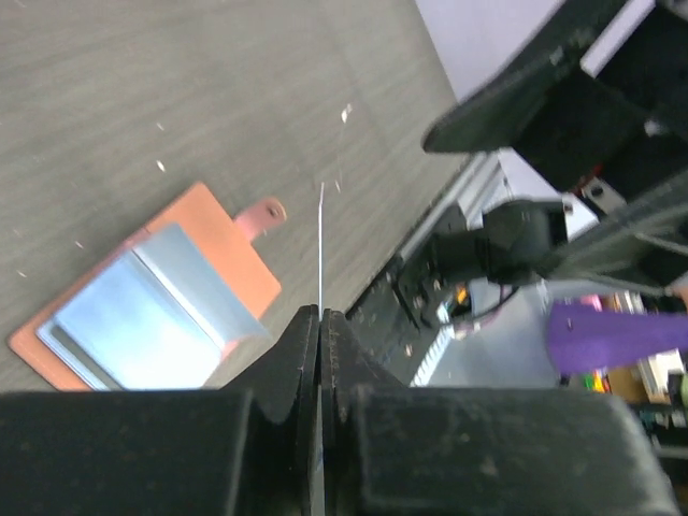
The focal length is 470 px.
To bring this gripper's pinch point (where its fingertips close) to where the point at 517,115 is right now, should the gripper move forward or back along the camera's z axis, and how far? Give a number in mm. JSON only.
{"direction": "forward", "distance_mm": 76}

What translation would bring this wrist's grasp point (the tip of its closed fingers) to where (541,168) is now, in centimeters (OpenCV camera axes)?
(11.1, -6.5, 9.5)

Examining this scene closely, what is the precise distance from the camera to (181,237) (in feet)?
1.016

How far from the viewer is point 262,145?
0.394m

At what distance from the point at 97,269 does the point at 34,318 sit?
0.044m

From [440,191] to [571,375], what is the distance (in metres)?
0.456

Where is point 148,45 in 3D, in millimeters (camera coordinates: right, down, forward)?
(-141, -153, 328)

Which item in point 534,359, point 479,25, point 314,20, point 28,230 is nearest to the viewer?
point 28,230

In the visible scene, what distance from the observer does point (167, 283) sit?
0.296m

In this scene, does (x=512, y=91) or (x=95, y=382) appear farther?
(x=95, y=382)

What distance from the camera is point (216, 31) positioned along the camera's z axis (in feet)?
1.242

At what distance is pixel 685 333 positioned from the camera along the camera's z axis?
69.3cm

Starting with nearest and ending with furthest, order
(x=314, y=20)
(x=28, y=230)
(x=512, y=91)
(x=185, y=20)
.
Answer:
(x=512, y=91), (x=28, y=230), (x=185, y=20), (x=314, y=20)

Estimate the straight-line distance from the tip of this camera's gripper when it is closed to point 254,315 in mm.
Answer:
208

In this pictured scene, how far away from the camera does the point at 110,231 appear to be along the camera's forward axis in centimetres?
28.3

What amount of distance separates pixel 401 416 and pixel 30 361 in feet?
0.877

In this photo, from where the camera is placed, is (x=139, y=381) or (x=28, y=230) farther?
(x=139, y=381)

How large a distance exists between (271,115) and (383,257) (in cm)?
18.8

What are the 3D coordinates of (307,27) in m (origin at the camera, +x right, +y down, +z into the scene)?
(-0.037, -0.236, 0.472)

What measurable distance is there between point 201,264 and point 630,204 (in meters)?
0.252

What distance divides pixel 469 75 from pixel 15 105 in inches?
24.82

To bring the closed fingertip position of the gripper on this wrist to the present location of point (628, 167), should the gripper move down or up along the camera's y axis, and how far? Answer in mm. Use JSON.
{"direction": "up", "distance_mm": 62}

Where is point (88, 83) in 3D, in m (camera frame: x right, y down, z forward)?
(-0.164, -0.112, 0.289)

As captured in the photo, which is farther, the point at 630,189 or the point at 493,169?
the point at 493,169

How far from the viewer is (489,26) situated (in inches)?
26.41

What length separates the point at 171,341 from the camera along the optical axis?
291 millimetres

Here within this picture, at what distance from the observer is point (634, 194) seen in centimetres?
22.6
